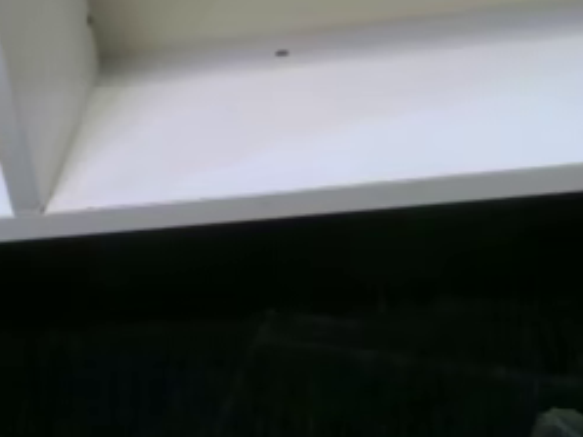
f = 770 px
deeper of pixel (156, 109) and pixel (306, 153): Pixel (156, 109)
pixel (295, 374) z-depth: 35 cm
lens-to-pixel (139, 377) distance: 35 cm
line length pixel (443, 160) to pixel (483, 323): 9 cm
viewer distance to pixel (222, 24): 45 cm
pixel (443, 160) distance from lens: 32 cm
